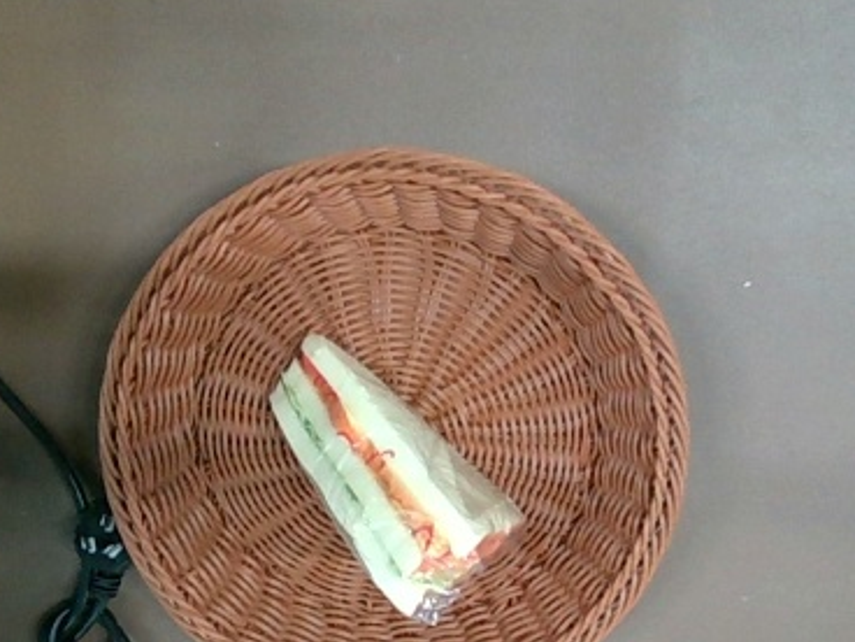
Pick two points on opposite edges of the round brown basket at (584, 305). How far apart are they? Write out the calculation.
Physical size ≈ 29.2 cm
Opposite edges: (101, 434), (688, 434)
Apparent size = 688 - 101 = 587 px
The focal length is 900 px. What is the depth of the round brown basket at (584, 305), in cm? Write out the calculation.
Depth = focal length · physical size / apparent size = 900 · 29.2 / 587 = 44.8 cm
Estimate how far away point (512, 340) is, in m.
0.47
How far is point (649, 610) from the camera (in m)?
0.53
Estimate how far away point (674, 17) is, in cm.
43.9
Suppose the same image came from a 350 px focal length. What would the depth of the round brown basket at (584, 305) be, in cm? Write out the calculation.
Depth = focal length · physical size / apparent size = 350 · 29.2 / 587 = 17.4 cm
